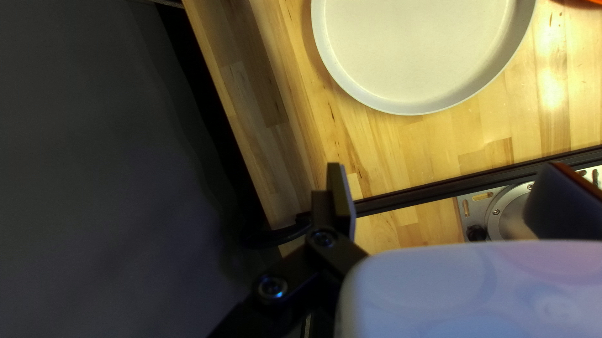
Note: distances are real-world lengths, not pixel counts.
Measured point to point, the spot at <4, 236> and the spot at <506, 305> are 0.35 m apart.
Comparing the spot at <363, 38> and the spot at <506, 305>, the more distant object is the spot at <363, 38>.
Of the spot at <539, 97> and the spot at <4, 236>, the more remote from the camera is the spot at <539, 97>.
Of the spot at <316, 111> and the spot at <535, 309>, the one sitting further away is the spot at <316, 111>.
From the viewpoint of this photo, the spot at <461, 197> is 0.47 m away.
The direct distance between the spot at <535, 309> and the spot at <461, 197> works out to 0.45 m.
